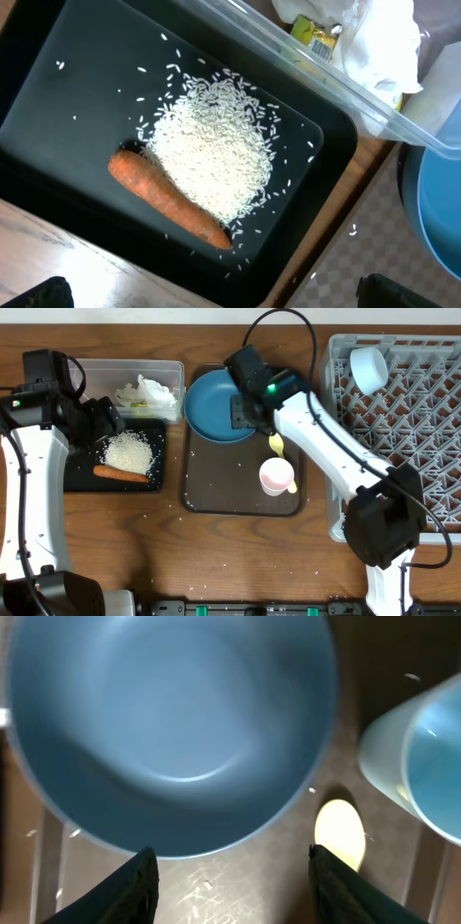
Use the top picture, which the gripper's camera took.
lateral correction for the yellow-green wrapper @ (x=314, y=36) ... Right
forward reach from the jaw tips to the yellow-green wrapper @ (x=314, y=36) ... 20.4 centimeters
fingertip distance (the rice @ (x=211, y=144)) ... 19.7 centimeters
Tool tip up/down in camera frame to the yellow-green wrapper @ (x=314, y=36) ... Up
